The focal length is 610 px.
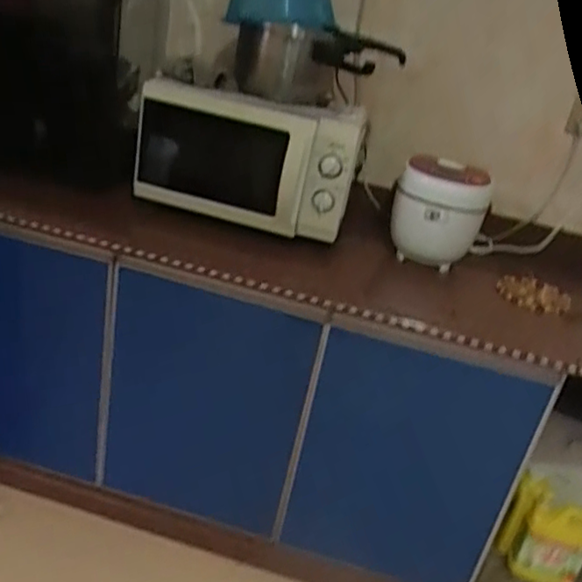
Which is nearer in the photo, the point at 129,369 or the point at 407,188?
the point at 407,188

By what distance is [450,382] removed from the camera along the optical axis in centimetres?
115.2

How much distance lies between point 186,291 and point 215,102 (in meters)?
0.369

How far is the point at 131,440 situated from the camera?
5.031 feet

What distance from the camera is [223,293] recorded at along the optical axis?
1.172 metres

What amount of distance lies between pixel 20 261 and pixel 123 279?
0.239m

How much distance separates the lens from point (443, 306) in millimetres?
1286

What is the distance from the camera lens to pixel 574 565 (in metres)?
1.372

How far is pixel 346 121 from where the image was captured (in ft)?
4.035

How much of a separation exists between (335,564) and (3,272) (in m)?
0.995

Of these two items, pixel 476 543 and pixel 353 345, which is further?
pixel 476 543

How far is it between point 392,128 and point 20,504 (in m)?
1.260

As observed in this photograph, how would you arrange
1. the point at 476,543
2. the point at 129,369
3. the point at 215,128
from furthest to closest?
the point at 129,369 > the point at 476,543 > the point at 215,128

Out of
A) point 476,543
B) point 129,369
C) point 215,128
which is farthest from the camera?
point 129,369

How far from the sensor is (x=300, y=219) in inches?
48.82

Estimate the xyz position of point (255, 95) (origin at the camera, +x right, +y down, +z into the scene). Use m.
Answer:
(-0.071, -0.393, 1.238)

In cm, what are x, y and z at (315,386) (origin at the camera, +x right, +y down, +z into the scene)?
(5.1, 19.4, 125.7)

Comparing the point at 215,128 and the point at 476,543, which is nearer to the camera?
the point at 215,128

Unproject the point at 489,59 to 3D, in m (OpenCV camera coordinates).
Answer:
(0.455, -0.531, 1.408)

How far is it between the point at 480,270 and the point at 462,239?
18.4 cm

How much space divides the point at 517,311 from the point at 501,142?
472 mm

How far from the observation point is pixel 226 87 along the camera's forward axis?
124.9 cm

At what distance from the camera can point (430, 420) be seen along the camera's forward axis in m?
1.221
